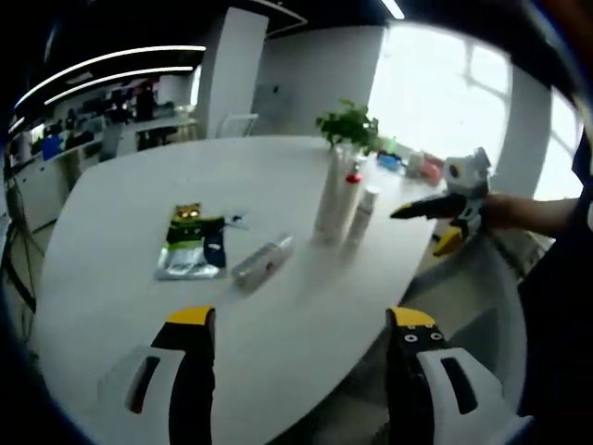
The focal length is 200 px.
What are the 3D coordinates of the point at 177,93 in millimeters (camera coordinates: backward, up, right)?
(-3072, 2898, -2788)

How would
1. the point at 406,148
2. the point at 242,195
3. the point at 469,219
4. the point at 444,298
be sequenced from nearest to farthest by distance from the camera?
the point at 469,219 → the point at 242,195 → the point at 444,298 → the point at 406,148

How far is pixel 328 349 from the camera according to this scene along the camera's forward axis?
20.4 cm

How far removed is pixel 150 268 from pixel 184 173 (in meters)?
0.412

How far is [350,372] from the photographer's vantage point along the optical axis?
186 mm

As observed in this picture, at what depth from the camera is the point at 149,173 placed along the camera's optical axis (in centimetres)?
52.6

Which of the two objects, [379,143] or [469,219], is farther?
[379,143]

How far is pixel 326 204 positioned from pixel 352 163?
8.9 centimetres

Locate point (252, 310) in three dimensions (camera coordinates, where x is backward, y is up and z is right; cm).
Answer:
(-23.7, -11.6, -6.4)

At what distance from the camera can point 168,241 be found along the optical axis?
296mm

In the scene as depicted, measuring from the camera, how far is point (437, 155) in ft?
6.016

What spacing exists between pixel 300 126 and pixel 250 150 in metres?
2.440

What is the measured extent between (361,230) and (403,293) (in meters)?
0.144

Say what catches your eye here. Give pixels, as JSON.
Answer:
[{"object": "table", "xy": [119, 204]}]

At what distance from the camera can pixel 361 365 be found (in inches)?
7.85

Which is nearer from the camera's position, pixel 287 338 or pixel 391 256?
pixel 287 338

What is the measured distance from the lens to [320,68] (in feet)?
7.704

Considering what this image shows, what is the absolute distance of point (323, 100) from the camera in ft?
8.368
